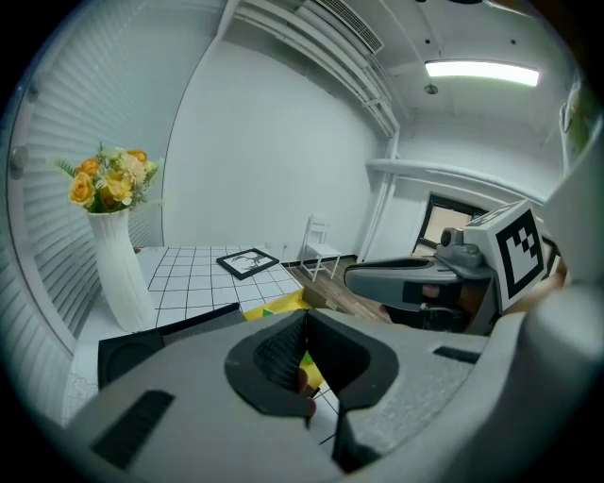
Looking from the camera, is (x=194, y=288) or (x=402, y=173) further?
(x=402, y=173)

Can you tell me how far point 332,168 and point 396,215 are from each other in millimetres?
1575

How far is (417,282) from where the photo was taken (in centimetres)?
9.0

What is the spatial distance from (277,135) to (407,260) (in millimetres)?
1724

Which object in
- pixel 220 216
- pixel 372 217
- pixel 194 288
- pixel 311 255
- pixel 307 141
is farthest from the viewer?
pixel 372 217

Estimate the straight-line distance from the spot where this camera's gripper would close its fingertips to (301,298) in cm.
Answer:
32.8

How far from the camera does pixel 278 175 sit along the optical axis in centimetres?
153.5

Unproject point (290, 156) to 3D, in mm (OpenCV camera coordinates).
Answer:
(-151, -998, 1525)

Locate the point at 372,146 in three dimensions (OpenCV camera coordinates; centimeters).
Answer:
(133.3, -182.0, 229.3)

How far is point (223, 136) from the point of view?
3.287 ft

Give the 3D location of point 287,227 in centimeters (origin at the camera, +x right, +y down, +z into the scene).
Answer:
(-20.7, -17.4, 187.0)

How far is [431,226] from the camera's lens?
7.349ft

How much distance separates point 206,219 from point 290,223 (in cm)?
101.1

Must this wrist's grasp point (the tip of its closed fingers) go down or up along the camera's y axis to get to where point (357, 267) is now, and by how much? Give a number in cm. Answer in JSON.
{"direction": "up", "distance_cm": 2.7}

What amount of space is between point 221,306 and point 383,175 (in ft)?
10.436

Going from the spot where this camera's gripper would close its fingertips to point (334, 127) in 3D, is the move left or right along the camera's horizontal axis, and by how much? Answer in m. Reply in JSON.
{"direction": "right", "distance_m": 0.447}

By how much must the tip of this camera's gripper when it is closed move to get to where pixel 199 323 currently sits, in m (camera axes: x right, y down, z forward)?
(-0.184, 0.087, 0.082)

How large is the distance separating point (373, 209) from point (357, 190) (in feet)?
2.151

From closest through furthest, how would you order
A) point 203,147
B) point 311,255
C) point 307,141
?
point 203,147 < point 307,141 < point 311,255

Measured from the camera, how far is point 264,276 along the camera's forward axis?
0.488 meters

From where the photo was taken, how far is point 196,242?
1.179 m

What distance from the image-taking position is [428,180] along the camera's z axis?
1914 mm

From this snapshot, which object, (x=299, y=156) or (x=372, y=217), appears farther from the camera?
(x=372, y=217)

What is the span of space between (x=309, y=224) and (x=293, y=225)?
254 mm

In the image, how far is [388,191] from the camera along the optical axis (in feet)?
8.086

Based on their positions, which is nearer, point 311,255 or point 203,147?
point 203,147

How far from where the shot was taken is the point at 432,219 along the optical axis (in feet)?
7.277
